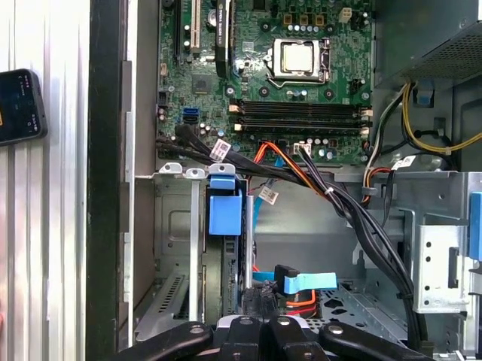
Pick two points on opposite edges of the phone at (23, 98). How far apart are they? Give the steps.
True span ≈ 8.1 cm
Edges: (23, 68), (23, 140)
Span in the image = 140 - 68 = 72 px
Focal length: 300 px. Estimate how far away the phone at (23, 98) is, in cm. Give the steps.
Distance from the camera = focal length × true span / span in the image = 300 × 8.1 / 72 = 33.8 cm
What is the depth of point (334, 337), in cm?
10.1
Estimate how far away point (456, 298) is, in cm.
20.3
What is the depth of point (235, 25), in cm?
34.0
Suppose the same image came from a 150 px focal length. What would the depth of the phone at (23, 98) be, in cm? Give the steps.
Distance from the camera = focal length × true span / span in the image = 150 × 8.1 / 72 = 16.9 cm
